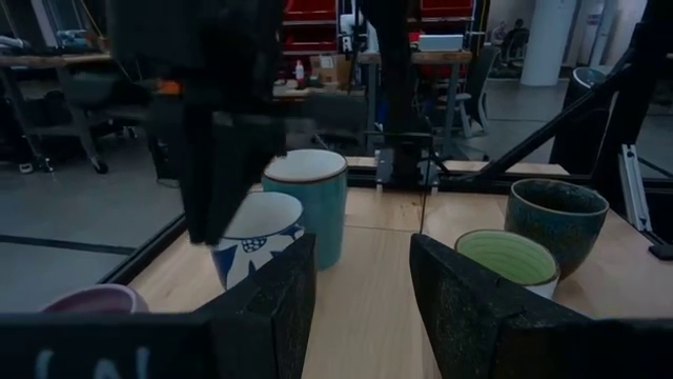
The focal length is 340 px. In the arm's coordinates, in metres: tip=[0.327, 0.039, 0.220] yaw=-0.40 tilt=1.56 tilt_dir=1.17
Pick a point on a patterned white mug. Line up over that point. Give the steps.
Patterned white mug: pixel (252, 232)
Spot straight below the gripper: below the picture
Gap right in the picture: about -0.081 m
Gap up in the picture: about 0.150 m
Picture right, in the arm's axes = (cos(yaw), sin(yaw)) = (cos(-0.40), sin(-0.40)) = (0.921, -0.389)
Picture up, in the arm's axes = (-sin(yaw), cos(yaw)) = (0.389, 0.921)
Move = gap right * picture right + gap up * picture up = -0.081 * (0.921, -0.389) + 0.150 * (0.389, 0.921) = (-0.016, 0.170) m
Goal = tip + move = (0.327, 0.039) + (-0.016, 0.170) = (0.311, 0.209) m
Length of the move = sqrt((-0.016)^2 + 0.170^2) = 0.171 m
Lined up before the move (within 0.02 m)? 0.171 >= 0.02, so no
